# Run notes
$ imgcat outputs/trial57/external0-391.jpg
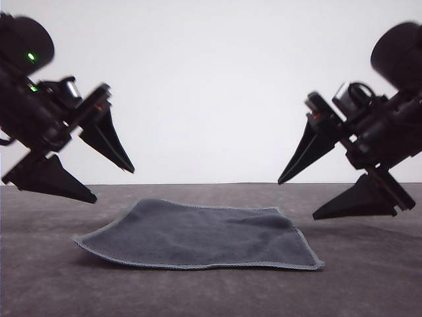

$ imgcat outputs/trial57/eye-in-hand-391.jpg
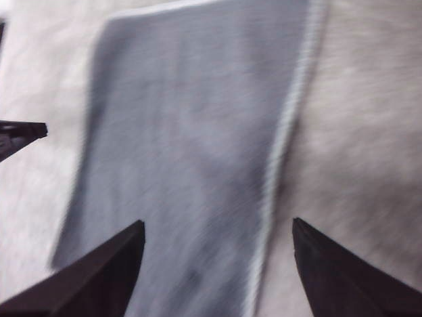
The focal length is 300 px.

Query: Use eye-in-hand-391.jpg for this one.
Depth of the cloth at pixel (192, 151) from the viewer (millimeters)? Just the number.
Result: 208
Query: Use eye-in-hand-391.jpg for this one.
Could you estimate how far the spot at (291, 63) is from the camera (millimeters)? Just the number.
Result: 163
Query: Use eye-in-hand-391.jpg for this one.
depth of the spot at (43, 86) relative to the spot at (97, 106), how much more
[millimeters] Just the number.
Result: 139
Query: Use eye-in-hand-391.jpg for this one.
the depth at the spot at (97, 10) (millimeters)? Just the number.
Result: 361
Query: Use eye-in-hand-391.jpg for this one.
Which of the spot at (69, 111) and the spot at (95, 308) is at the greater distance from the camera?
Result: spot at (69, 111)
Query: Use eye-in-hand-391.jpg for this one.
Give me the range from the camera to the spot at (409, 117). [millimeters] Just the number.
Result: 121
